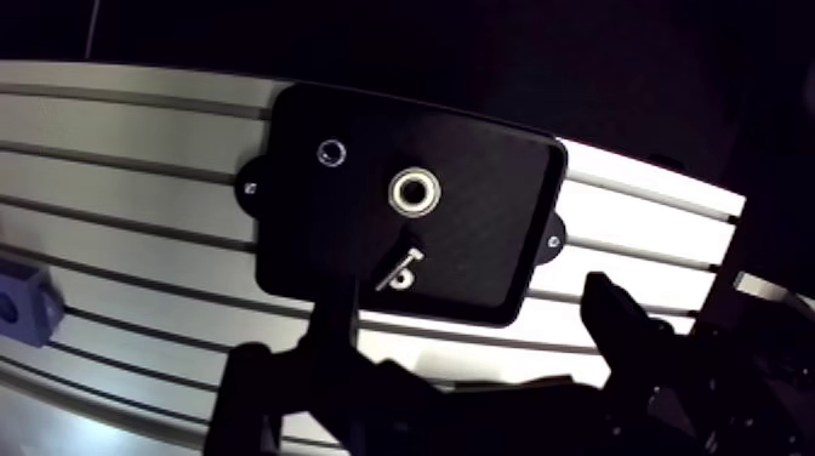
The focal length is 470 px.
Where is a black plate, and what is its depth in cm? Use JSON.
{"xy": [332, 228], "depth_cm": 32.7}
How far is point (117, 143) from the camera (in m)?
0.301
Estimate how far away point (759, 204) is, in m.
1.355
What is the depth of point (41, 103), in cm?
28.3
